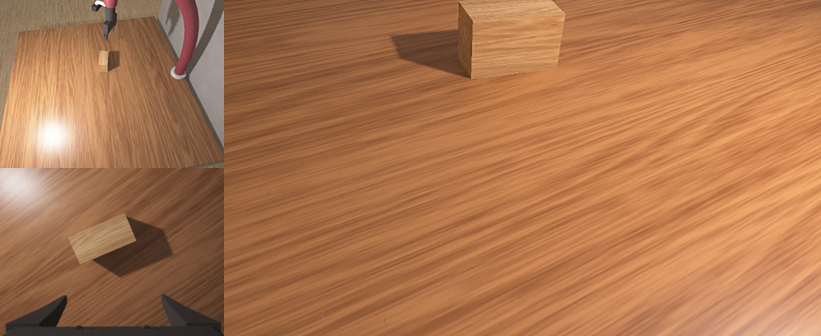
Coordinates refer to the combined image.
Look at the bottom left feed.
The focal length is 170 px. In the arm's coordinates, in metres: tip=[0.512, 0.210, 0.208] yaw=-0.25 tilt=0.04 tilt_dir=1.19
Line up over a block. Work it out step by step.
Block: pixel (102, 238)
Spot straight below the gripper: (115, 251)
Error right in the picture ≈ -0.022 m
Error up in the picture ≈ 0.036 m
Picture right, in the arm's axes = (cos(yaw), sin(yaw)) = (cos(-0.25), sin(-0.25)) = (0.969, -0.247)
Picture up, in the arm's axes = (-sin(yaw), cos(yaw)) = (0.247, 0.969)
Move = error right × picture right + error up × picture up = -0.022 × (0.969, -0.247) + 0.036 × (0.247, 0.969) = (-0.012, 0.040) m
Target = tip + move = (0.512, 0.210) + (-0.012, 0.040) = (0.500, 0.250) m
Distance to move = √((-0.012)² + 0.040²) = 0.042 m
Lined up to begin with (within 0.02 m)? 0.042 ≥ 0.02, so no
